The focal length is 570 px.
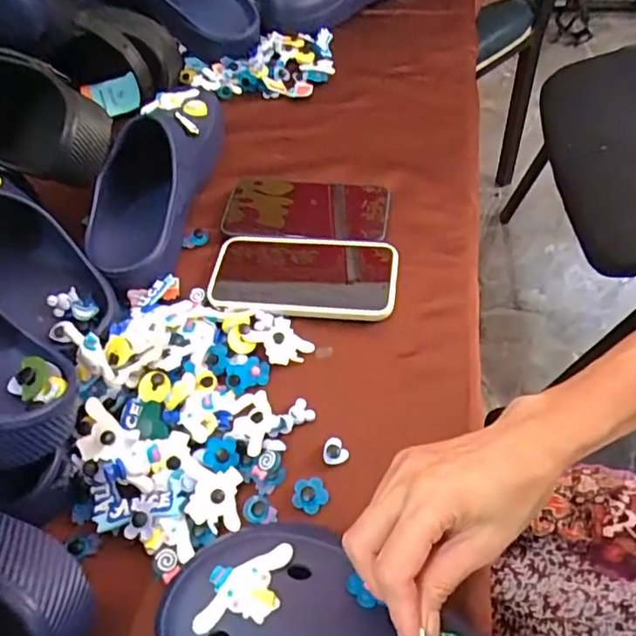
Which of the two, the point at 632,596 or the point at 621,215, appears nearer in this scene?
the point at 632,596

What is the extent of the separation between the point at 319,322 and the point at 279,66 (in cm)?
41.0

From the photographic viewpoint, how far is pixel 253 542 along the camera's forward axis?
13.35 inches

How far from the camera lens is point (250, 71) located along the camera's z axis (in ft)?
2.36

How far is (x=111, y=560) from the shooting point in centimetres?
39.7

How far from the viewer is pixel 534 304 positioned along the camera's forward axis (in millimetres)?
1267

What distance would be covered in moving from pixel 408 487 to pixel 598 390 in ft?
0.43

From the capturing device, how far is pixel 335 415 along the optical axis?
439mm

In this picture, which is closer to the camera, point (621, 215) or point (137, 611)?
point (137, 611)

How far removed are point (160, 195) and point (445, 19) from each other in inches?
19.21

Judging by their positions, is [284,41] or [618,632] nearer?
[618,632]

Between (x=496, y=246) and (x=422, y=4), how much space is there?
2.178 feet

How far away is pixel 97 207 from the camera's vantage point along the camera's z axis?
1.787 ft

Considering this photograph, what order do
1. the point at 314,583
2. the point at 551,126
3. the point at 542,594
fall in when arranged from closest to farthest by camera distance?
the point at 314,583, the point at 542,594, the point at 551,126

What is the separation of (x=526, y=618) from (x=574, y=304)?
3.177 feet

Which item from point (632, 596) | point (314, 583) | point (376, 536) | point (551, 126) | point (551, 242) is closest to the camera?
point (376, 536)

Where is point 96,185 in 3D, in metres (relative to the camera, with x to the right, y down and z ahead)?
(-0.212, -0.127, 0.543)

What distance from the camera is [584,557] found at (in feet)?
1.40

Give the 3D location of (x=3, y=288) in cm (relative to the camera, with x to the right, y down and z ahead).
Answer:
(-27.8, -2.6, 50.1)

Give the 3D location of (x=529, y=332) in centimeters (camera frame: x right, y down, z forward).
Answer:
(46.1, 3.2, 123.2)

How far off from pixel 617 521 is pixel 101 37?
0.71m

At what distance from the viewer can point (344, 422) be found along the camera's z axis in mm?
435

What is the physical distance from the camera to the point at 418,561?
271 mm
